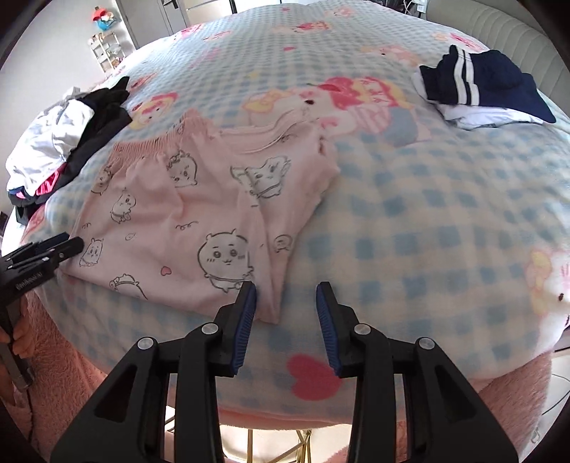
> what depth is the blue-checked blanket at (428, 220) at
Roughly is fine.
12 centimeters.
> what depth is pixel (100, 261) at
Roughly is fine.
15 centimeters.
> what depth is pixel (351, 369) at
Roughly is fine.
6 centimeters.
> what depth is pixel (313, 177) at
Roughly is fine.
14 centimeters.
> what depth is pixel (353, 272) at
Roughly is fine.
13 centimeters.
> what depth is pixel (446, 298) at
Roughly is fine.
10 centimeters.
